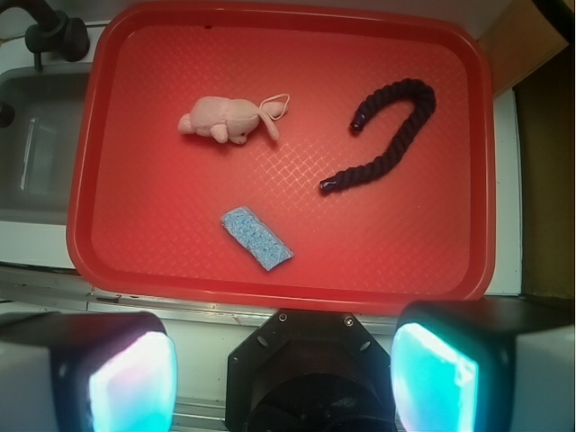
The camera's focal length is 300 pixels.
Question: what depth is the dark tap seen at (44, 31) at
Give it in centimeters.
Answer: 29.3

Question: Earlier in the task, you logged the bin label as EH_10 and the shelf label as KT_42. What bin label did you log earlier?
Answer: EH_10

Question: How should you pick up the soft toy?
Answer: Grip its body gently, not the string.

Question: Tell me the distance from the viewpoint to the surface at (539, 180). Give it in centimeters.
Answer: 27.2

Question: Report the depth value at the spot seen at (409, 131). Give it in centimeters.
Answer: 29.0

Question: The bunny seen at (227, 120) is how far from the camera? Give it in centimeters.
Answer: 26.8

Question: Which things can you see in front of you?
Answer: I can see a tray holding a plush toy, a twisted rope-like piece and a speckled blue strip, with a sink and tap off to the side.

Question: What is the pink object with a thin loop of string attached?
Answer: It looks like a small plush animal toy.

